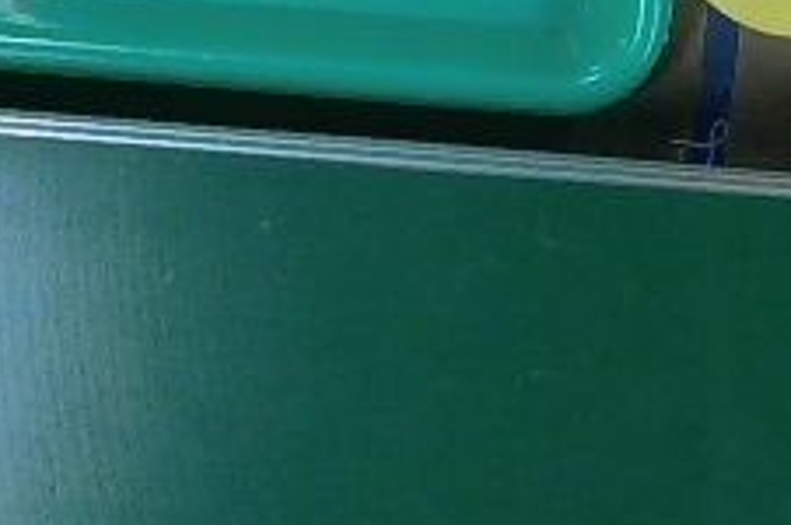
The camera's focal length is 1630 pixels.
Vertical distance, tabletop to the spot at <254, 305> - 7.0 centimetres.
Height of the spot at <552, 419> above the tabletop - 7.1 centimetres.
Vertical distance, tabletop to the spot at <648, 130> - 0.0 centimetres.
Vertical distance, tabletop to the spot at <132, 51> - 2.6 centimetres.
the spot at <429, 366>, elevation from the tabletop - 7.0 centimetres.
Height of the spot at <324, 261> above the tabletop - 7.0 centimetres.
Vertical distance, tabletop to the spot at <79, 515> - 7.0 centimetres.
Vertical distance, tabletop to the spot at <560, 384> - 7.1 centimetres.
